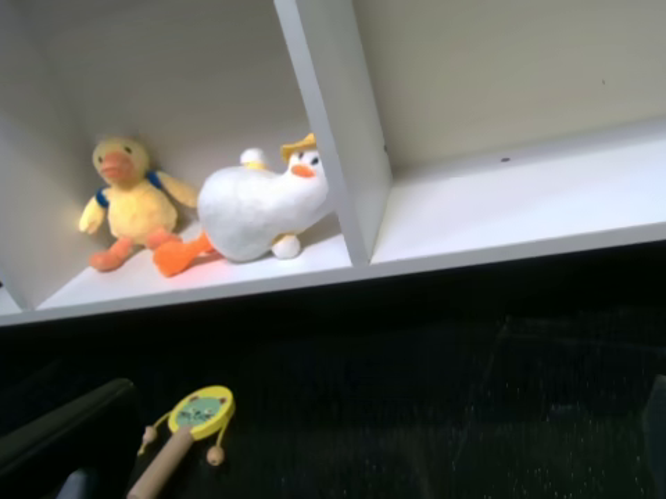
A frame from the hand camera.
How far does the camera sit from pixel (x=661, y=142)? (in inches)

14.4 in.

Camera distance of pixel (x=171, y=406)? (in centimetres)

38.2 cm.

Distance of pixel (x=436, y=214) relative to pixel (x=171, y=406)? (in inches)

10.6 in.

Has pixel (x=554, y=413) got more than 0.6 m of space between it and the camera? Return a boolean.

False

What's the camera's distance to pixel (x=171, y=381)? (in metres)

0.414 m.

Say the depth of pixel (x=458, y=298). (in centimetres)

40.0 cm.

